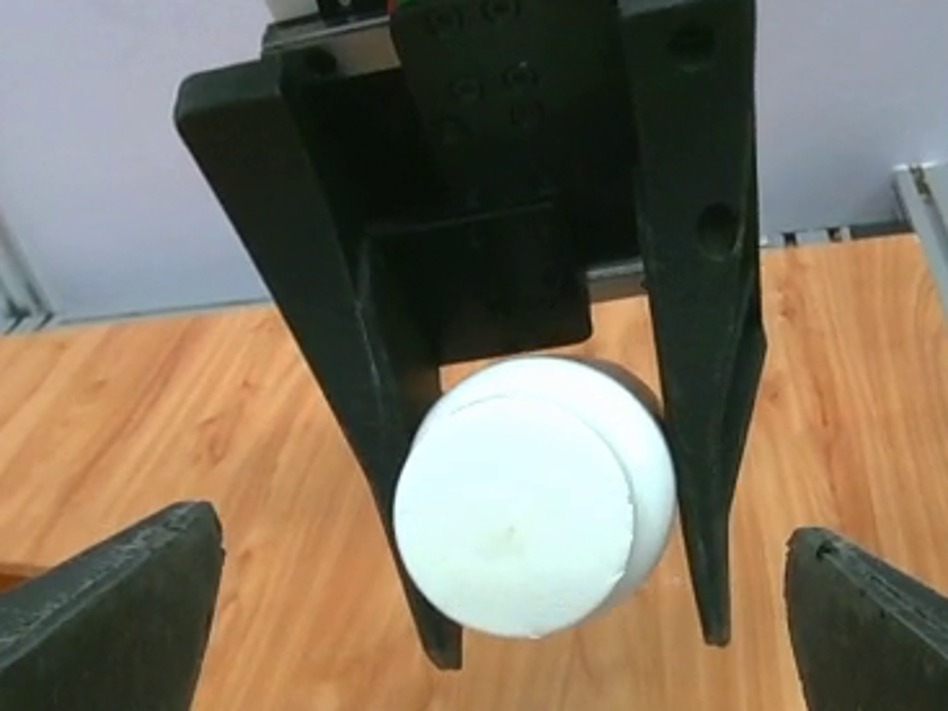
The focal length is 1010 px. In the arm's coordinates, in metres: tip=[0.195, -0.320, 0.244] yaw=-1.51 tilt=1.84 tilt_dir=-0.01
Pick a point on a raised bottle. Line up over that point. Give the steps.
Raised bottle: pixel (528, 497)
Spot straight below the gripper: (525, 617)
Offset right in the image ~ 0.004 m
Offset up in the image ~ 0.011 m
Image right, in the arm's axes = (cos(yaw), sin(yaw)) = (cos(-1.51), sin(-1.51)) = (0.061, -0.998)
Image up, in the arm's axes = (-sin(yaw), cos(yaw)) = (0.998, 0.061)
Move = offset right * image right + offset up * image up = 0.004 * (0.061, -0.998) + 0.011 * (0.998, 0.061) = (0.011, -0.003) m
Goal = tip + move = (0.195, -0.320) + (0.011, -0.003) = (0.206, -0.323) m
Length of the move = sqrt(0.011**2 + (-0.003)**2) = 0.011 m
Already lined up (within 0.02 m)? 0.011 < 0.02, so yes
